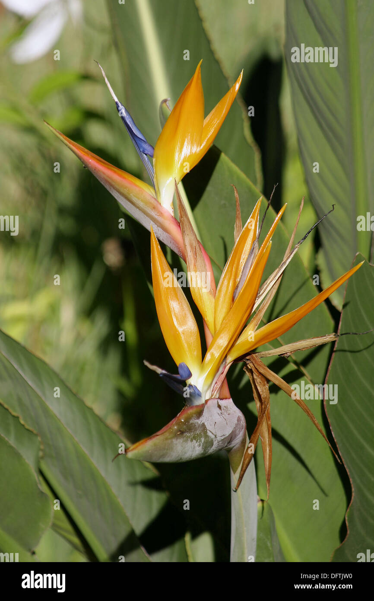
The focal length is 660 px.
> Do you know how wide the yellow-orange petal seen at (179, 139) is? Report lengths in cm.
It measures about 2.6 centimetres.
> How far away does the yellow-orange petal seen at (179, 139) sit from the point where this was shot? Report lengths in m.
The camera is 0.429 metres from the yellow-orange petal seen at (179, 139).
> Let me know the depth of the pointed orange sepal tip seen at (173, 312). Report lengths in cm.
About 39.4 centimetres from the camera.
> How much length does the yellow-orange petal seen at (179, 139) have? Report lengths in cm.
My estimate is 9.6 centimetres.
